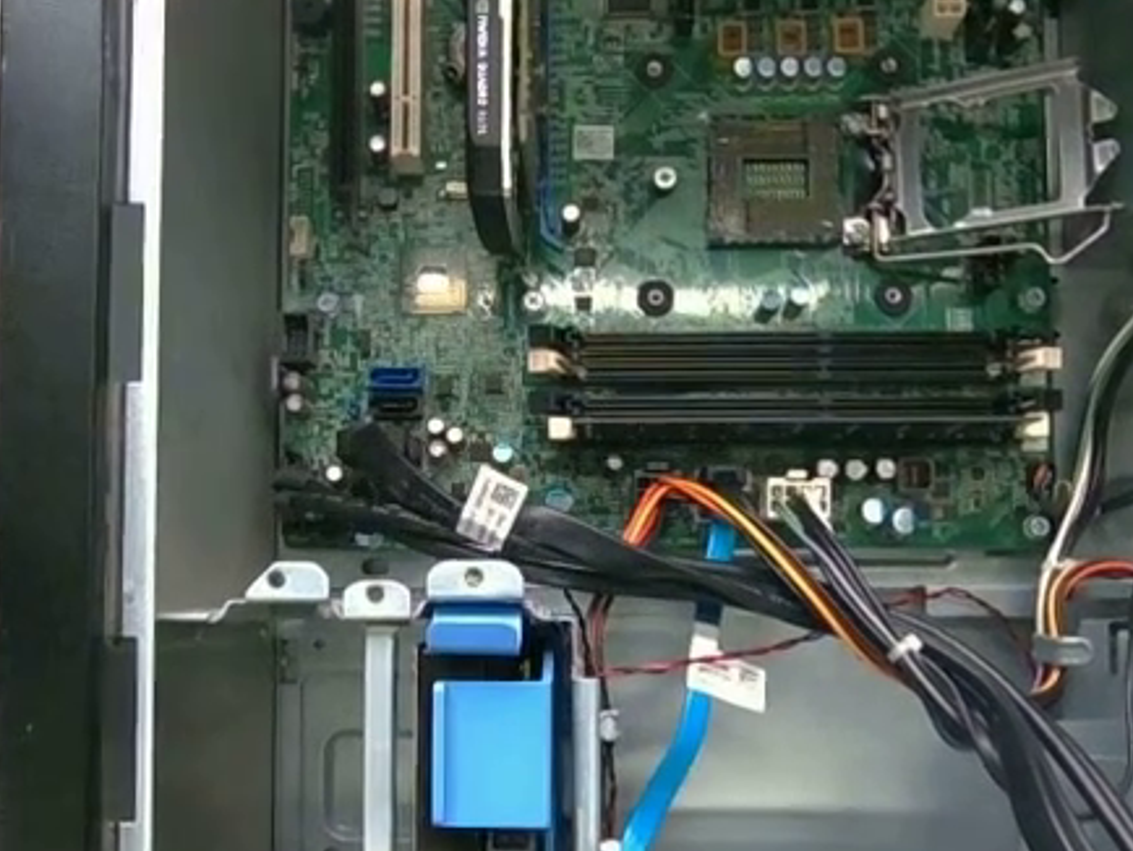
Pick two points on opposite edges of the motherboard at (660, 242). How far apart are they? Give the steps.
Actual span ≈ 22.5 cm
Edges: (285, 242), (1008, 242)
Span in the image = 1008 − 285 = 723 px
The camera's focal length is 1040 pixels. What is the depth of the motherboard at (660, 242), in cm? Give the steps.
Distance from the camera = focal length × actual span / span in the image = 1040 × 22.5 / 723 = 32.4 cm
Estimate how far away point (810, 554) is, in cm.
28.2
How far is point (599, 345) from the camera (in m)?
0.32
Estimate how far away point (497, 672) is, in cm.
19.1
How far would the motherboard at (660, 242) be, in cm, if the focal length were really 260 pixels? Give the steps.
Distance from the camera = focal length × actual span / span in the image = 260 × 22.5 / 723 = 8.1 cm
